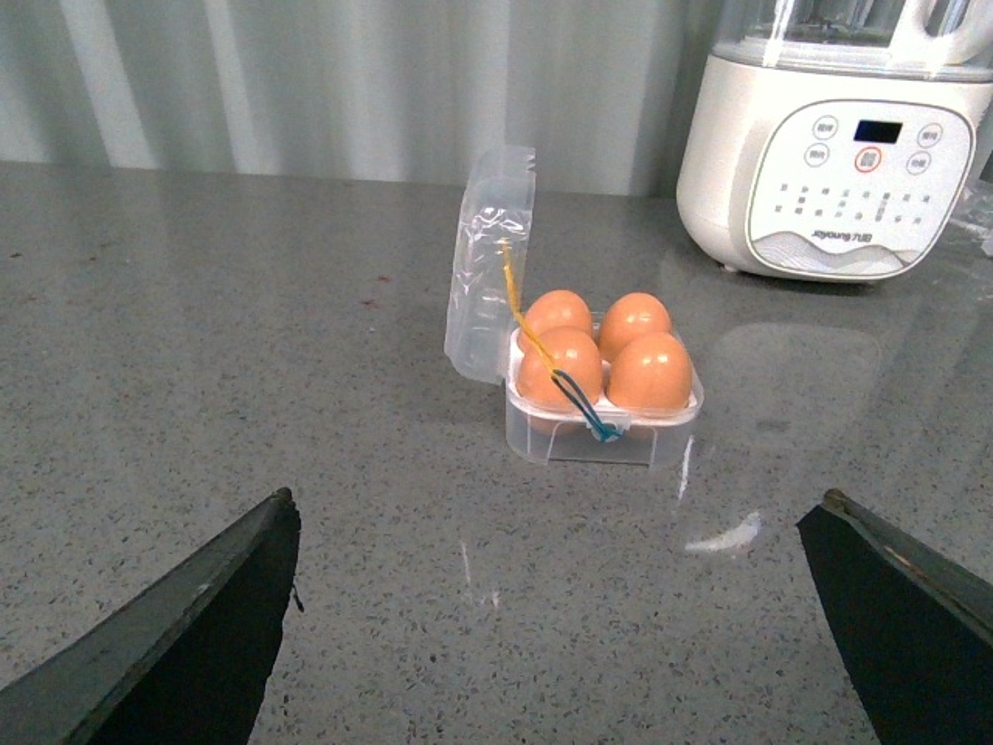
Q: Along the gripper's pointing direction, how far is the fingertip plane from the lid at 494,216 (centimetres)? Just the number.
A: 18.3
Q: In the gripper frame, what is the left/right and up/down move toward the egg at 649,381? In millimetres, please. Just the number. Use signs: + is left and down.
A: -66, 81
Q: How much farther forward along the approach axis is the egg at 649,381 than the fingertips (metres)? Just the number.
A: 0.183
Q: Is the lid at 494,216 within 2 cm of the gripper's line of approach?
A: yes
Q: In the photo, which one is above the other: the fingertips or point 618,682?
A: the fingertips
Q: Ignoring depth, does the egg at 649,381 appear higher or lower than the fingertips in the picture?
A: higher
